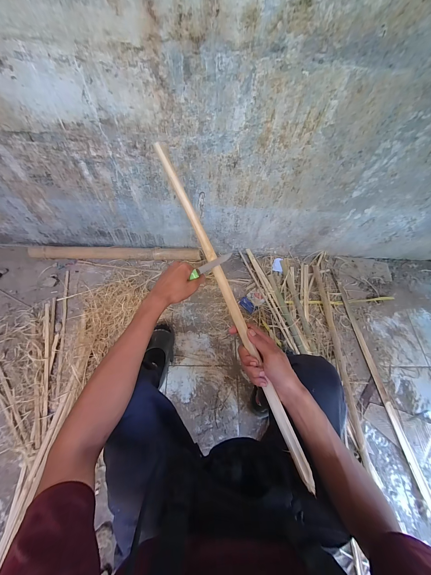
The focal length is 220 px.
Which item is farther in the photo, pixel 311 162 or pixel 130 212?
pixel 130 212

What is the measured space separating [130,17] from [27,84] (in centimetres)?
33.6

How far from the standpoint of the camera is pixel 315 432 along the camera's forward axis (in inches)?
14.62

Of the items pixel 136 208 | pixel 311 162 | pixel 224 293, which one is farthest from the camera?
pixel 136 208

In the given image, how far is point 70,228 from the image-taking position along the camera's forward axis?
3.549 feet

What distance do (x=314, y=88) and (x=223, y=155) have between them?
0.30 m

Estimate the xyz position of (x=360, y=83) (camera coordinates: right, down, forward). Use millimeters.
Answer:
(389, -548, 585)

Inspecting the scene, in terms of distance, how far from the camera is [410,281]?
1284 millimetres

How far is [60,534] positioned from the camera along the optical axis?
238 mm

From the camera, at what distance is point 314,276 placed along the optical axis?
3.907ft

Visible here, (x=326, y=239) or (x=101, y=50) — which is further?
(x=326, y=239)

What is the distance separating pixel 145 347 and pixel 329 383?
1.193 feet

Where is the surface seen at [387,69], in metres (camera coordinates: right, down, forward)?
(0.443, -0.561, 0.560)

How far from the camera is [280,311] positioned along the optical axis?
1069 mm

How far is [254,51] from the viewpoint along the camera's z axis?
53.0 cm

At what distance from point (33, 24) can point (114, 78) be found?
6.75 inches

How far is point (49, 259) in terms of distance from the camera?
1.15 metres

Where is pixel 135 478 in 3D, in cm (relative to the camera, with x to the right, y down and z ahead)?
(-15.2, 36.1, 41.2)

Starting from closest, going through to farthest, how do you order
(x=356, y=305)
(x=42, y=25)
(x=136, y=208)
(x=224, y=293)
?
(x=224, y=293) < (x=42, y=25) < (x=136, y=208) < (x=356, y=305)

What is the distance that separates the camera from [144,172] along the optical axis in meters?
0.81

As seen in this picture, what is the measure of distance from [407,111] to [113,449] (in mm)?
1150

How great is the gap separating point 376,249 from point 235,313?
1.24 meters

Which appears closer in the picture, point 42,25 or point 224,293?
point 224,293
